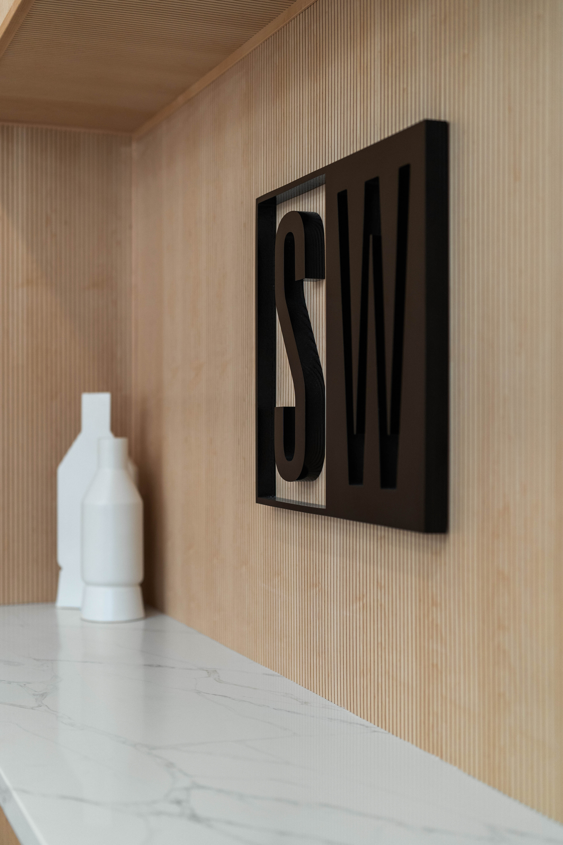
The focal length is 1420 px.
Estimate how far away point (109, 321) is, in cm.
186.0
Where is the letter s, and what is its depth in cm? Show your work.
Location: (300, 348)
Edges: (297, 211), (300, 480)
Span in the image = sqrt((300 - 297)^2 + (480 - 211)^2) = 269 px
True span: about 25.3 cm
Depth = focal length * true span / span in the image = 1420 * 25.3 / 269 = 133.6 cm
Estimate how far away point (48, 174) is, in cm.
181.6
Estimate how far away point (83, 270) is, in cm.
184.3
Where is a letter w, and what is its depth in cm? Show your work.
Location: (398, 327)
Edges: (376, 180), (381, 484)
Span in the image = sqrt((381 - 376)^2 + (484 - 180)^2) = 304 px
True span: about 26.0 cm
Depth = focal length * true span / span in the image = 1420 * 26.0 / 304 = 121.4 cm
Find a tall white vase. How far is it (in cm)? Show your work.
Location: (75, 492)
Edges: (60, 606), (94, 393)
Span in the image = sqrt((94 - 60)^2 + (606 - 393)^2) = 216 px
True span: about 27.1 cm
Depth = focal length * true span / span in the image = 1420 * 27.1 / 216 = 178.2 cm
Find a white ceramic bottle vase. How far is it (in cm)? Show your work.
Location: (112, 540)
Edges: (112, 437), (112, 621)
Span in the image = 621 - 437 = 184 px
True span: about 21.8 cm
Depth = focal length * true span / span in the image = 1420 * 21.8 / 184 = 168.2 cm
